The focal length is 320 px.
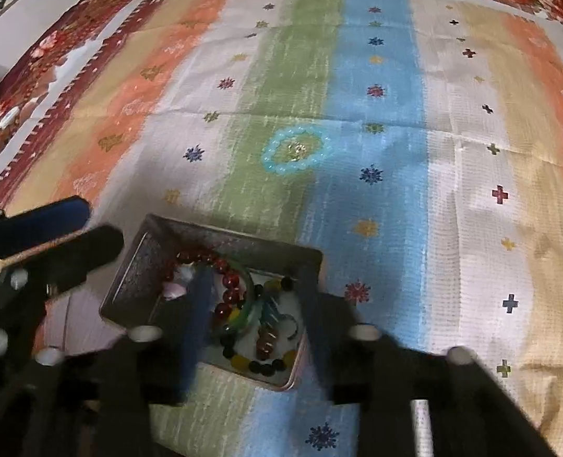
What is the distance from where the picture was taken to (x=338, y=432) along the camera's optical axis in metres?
0.200

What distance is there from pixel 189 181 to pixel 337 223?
15.9 cm

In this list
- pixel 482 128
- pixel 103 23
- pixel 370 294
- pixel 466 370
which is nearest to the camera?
pixel 466 370

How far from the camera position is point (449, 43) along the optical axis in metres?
0.375

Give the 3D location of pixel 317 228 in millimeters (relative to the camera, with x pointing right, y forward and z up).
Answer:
(32, 285, 0)

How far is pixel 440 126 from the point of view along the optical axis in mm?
311

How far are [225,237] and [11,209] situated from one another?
1.163 feet

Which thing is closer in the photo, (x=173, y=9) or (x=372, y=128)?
(x=372, y=128)

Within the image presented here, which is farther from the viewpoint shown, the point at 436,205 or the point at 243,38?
the point at 243,38

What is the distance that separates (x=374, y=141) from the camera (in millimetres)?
315

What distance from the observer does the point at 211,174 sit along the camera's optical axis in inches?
12.77

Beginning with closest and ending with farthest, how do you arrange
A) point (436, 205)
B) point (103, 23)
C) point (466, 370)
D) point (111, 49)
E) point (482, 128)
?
1. point (466, 370)
2. point (436, 205)
3. point (482, 128)
4. point (111, 49)
5. point (103, 23)

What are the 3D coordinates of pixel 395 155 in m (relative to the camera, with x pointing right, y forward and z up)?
(0.117, 0.305, 0.072)

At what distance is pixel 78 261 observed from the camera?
3.97 inches

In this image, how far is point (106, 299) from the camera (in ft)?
0.663

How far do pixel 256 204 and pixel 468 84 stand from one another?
311mm

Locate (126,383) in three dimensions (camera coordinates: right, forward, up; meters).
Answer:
(-0.036, 0.064, -0.038)

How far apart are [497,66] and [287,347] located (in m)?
0.456

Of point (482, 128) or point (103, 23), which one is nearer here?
point (482, 128)

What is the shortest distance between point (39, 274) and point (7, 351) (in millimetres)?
35

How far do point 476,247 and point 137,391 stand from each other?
0.918 ft

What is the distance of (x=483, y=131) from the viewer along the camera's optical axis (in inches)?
11.86

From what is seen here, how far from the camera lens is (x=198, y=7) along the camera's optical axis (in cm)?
50.7
